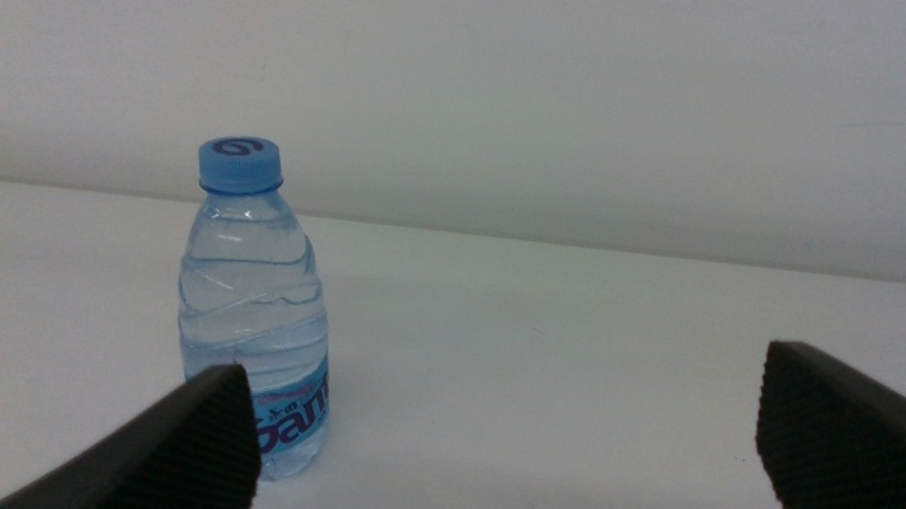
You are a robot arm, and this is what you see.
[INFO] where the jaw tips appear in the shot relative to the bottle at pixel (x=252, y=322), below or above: below
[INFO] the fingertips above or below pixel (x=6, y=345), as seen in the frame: below
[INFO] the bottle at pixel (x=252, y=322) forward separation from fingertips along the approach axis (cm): 16.1
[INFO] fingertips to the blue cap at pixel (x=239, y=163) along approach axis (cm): 16.1
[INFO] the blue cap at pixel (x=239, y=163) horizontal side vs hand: left
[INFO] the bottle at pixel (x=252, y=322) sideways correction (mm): 104 left
